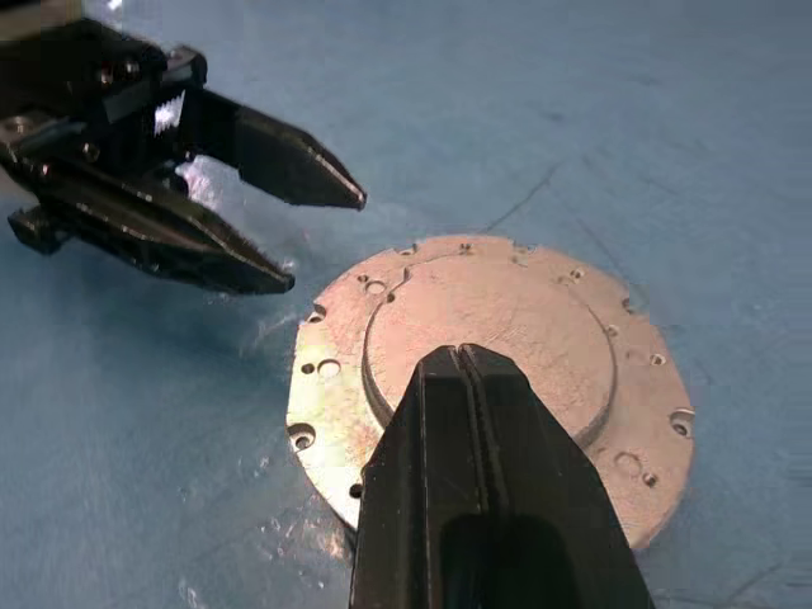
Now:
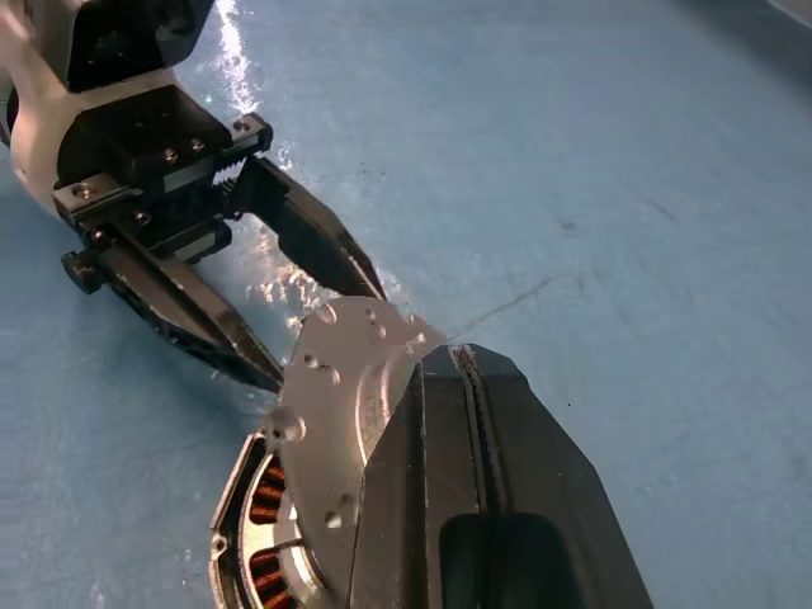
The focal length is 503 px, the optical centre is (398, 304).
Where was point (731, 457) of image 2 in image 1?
[804, 273]
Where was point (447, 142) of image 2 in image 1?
[407, 79]
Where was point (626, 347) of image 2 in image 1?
[656, 205]
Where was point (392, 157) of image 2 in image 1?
[358, 105]
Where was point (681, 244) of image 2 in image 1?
[671, 104]
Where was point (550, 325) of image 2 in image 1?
[572, 206]
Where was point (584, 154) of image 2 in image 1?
[544, 55]
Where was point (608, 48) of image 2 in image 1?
out of view
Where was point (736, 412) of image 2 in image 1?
[791, 232]
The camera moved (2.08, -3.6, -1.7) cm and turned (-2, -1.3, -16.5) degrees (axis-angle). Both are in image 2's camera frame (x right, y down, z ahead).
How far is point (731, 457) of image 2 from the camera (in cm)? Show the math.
Match in image 1: (804, 273)
Lens distortion: small
Corrected for the turn = (804, 273) rotated by (2, 1.3, 16.5) degrees = (817, 375)
Disparity in x = 817 - 731 = 86 px
Pixels from centre = 817 - 398 = 419 px
Depth = (focal length × move right - pixels from centre × move ahead) / disparity = (503 × 2.08 - 419 × (-1.7)) / 86 = (1046.24 - (-712.3)) / 86 = 1758.54 / 86 = 20.4 cm
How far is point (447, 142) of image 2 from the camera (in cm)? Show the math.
Match in image 1: (407, 79)
Lens distortion: small
Corrected for the turn = (407, 79) rotated by (2, 1.3, 16.5) degrees = (486, 71)
Disparity in y = 71 - 142 = -71 px
Pixels from centre = 71 - 304 = -233 px
Depth = (focal length × move down - pixels from centre × move ahead) / disparity = (503 × (-3.6) - (-233) × (-1.7)) / (-71) = (-1810.8 - 396.1) / (-71) = -2206.9 / (-71) = 31.1 cm
